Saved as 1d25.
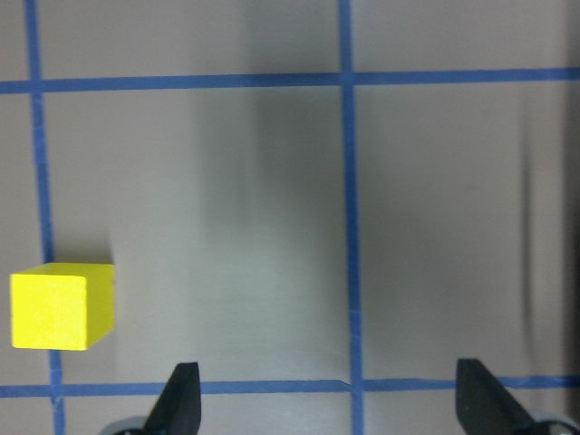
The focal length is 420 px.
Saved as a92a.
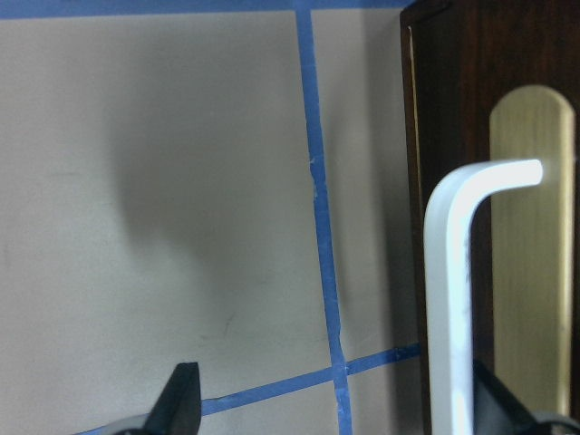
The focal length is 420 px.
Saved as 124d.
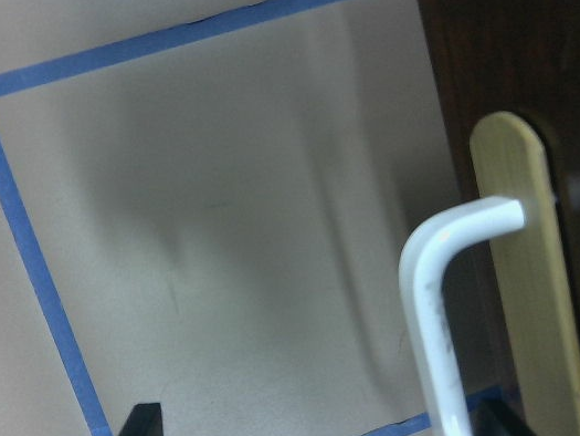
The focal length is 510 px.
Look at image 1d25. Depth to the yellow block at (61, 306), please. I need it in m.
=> 0.300 metres.
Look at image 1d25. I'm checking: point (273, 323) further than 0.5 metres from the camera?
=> Nope.
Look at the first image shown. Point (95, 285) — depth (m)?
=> 0.312 metres.
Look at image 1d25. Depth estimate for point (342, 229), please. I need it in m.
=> 0.326 metres.
